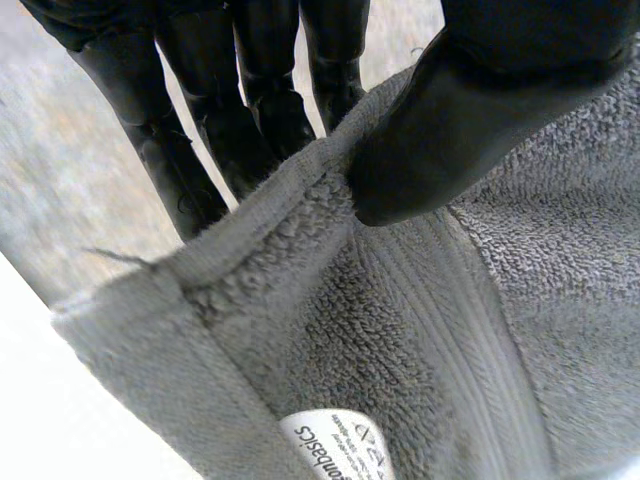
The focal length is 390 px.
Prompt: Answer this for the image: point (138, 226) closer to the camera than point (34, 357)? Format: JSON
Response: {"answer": false}

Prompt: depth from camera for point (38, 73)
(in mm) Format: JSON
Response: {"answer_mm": 541}

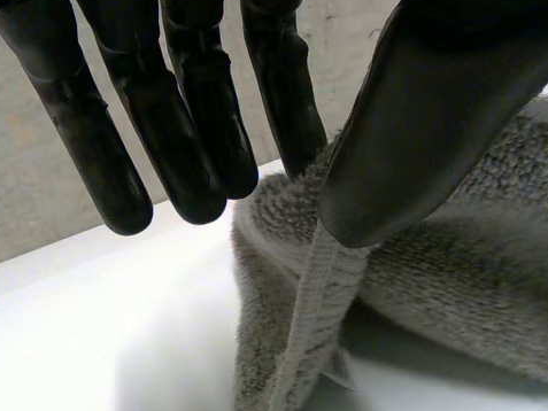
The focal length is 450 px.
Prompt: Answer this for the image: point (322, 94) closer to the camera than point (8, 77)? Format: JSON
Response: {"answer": false}

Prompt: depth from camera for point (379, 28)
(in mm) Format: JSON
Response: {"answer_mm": 685}

